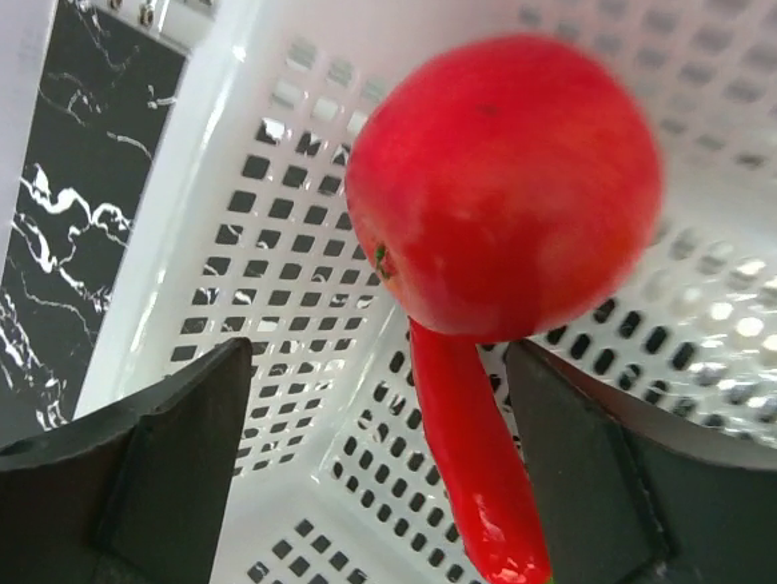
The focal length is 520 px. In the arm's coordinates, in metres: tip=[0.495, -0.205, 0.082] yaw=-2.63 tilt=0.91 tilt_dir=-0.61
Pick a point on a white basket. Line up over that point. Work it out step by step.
White basket: pixel (724, 314)
Spot straight below the gripper: (422, 336)
Offset right in the image: about 0.088 m
Offset up in the image: about 0.007 m
Image right, in the arm's axes = (cos(yaw), sin(yaw)) = (cos(-2.63), sin(-2.63)) = (-0.872, -0.490)
Image up, in the arm's axes = (-sin(yaw), cos(yaw)) = (0.490, -0.872)
Move = offset right * image right + offset up * image up = 0.088 * (-0.872, -0.490) + 0.007 * (0.490, -0.872) = (-0.073, -0.049) m
New position = tip + move = (0.495, -0.205) + (-0.073, -0.049) = (0.422, -0.254) m
Length of the move = sqrt((-0.073)^2 + (-0.049)^2) = 0.088 m
Lined up before moving (within 0.02 m)? 0.088 >= 0.02, so no
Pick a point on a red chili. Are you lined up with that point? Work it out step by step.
Red chili: pixel (481, 468)
Spot straight below the gripper: (422, 336)
Offset right in the image: about 0.023 m
Offset up in the image: about -0.038 m
Image right, in the arm's axes = (cos(yaw), sin(yaw)) = (cos(-2.63), sin(-2.63)) = (-0.872, -0.490)
Image up, in the arm's axes = (-sin(yaw), cos(yaw)) = (0.490, -0.872)
Move = offset right * image right + offset up * image up = 0.023 * (-0.872, -0.490) + (-0.038) * (0.490, -0.872) = (-0.039, 0.022) m
New position = tip + move = (0.495, -0.205) + (-0.039, 0.022) = (0.456, -0.183) m
Length of the move = sqrt((-0.039)^2 + 0.022^2) = 0.045 m
Lined up (within 0.02 m)? 0.045 >= 0.02, so no
